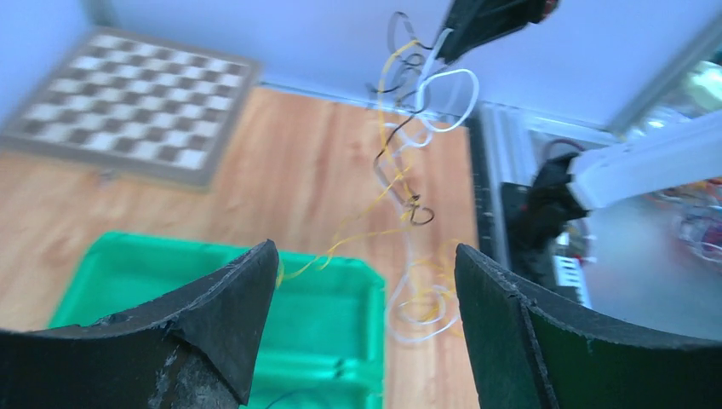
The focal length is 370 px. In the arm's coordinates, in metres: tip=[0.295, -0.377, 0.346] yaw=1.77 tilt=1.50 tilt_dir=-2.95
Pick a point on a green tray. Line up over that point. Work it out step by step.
Green tray: at (319, 364)
Spot straight below the gripper: (328, 373)
Error right in the image ≈ -0.009 m
Error up in the image ≈ 0.008 m
Image right, in the arm's axes = (cos(yaw), sin(yaw)) = (cos(1.77), sin(1.77)) = (-0.198, 0.980)
Image up, in the arm's axes = (-sin(yaw), cos(yaw)) = (-0.980, -0.198)
Move = error right × image right + error up × image up = -0.009 × (-0.198, 0.980) + 0.008 × (-0.980, -0.198) = (-0.006, -0.010) m
Goal = tip + move = (0.295, -0.377) + (-0.006, -0.010) = (0.289, -0.387) m
Length of the move = √((-0.006)² + (-0.010)²) = 0.012 m
Already lined up (within 0.02 m)? 0.012 < 0.02, so yes
